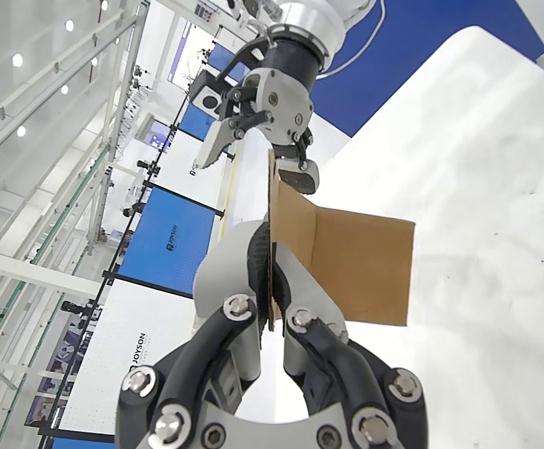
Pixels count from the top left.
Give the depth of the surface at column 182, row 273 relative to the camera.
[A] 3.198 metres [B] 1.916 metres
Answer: A
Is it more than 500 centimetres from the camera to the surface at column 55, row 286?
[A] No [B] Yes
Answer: A
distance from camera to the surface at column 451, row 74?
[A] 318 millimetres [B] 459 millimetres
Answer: B
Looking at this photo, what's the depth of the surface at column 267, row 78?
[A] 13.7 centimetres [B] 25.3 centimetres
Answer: B
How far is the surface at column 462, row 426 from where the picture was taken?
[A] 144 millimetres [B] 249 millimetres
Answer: B
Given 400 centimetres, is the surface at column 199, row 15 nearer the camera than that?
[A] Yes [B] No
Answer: B
